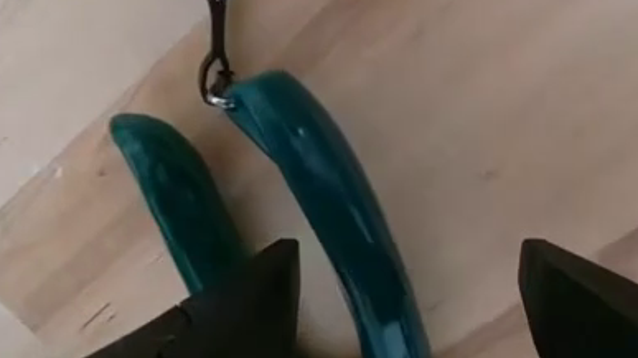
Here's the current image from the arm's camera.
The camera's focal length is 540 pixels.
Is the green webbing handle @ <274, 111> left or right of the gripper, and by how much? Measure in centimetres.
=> Around 2.7 cm to the left.
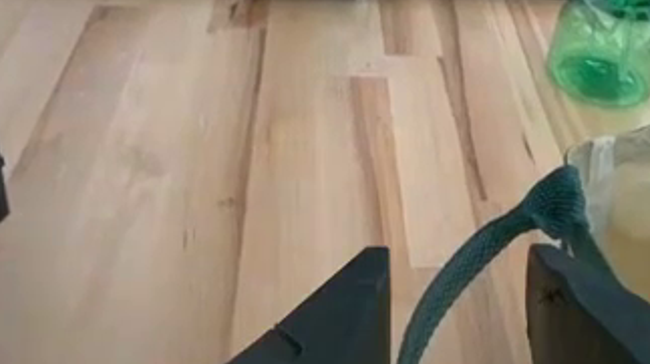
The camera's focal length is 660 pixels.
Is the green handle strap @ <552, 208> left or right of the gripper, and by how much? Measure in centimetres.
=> Around 3.9 cm to the right.
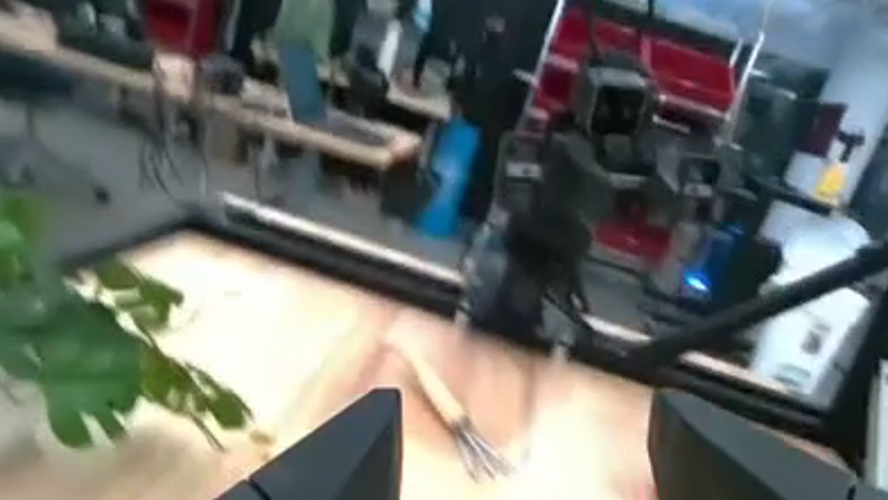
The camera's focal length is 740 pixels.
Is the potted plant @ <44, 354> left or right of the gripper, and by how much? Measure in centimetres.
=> Around 18.9 cm to the left.
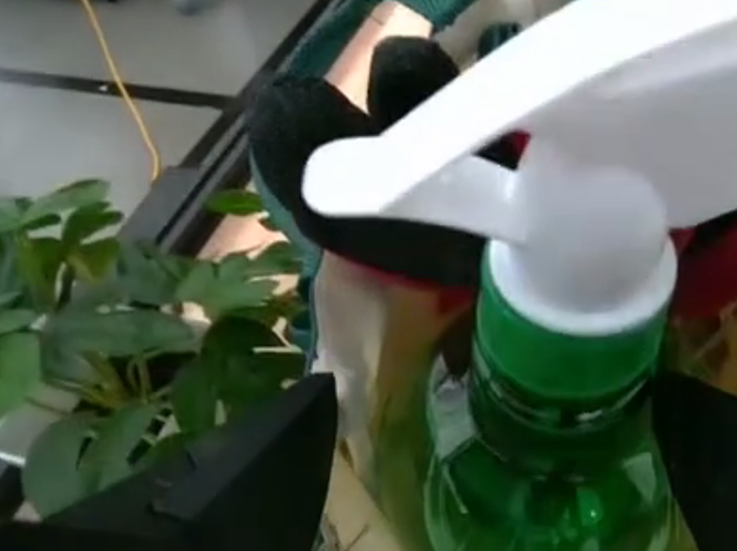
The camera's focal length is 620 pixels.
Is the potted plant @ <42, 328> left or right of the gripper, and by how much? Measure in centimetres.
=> Around 12.8 cm to the left.
